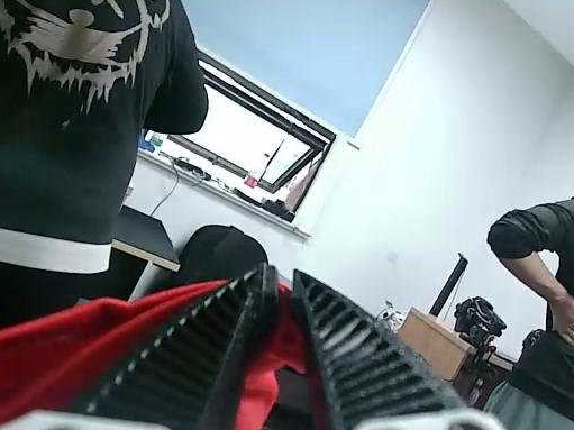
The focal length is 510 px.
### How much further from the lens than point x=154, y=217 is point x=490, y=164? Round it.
0.3 meters

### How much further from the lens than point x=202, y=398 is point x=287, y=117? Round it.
1.9 meters

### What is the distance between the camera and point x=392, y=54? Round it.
2.1 meters

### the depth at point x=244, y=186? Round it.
2.0 meters

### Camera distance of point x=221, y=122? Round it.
1.9 meters

